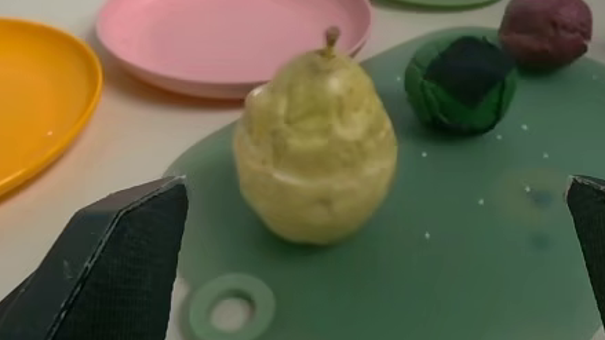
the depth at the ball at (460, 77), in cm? It's 28.1 cm away.
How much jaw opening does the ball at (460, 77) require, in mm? I'd put it at 59 mm.
